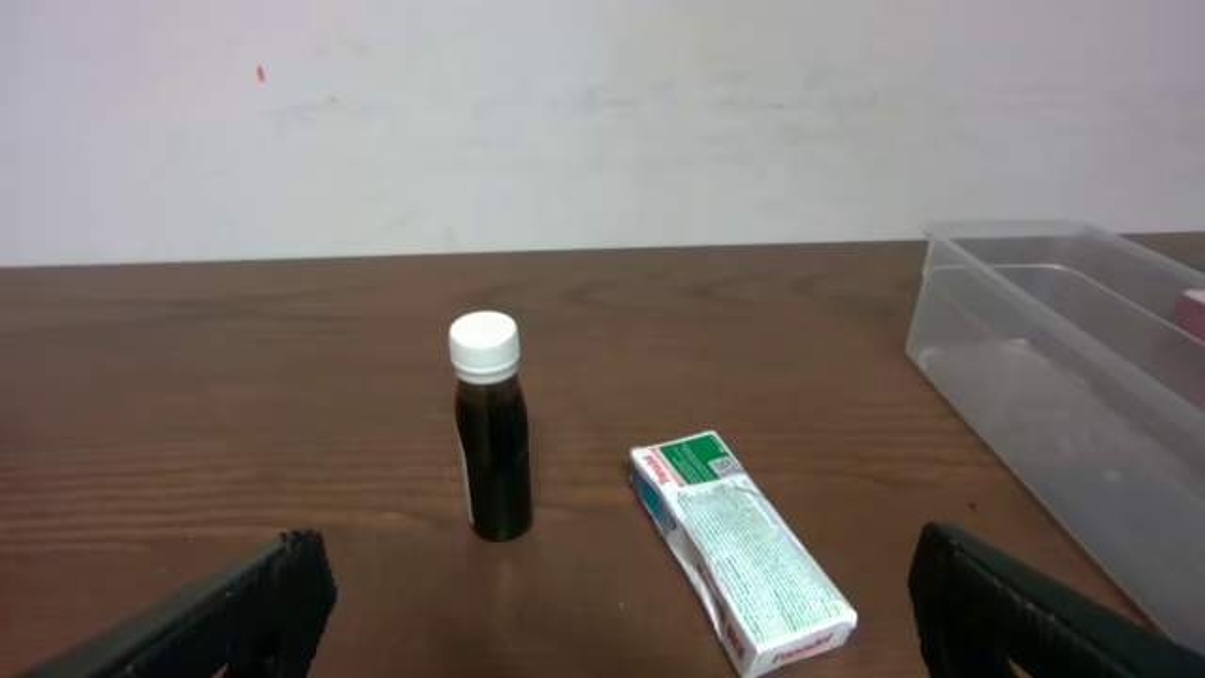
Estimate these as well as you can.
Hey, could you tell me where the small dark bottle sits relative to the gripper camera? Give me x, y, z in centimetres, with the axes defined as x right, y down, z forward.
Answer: [-5.2, -0.2, 25.8]
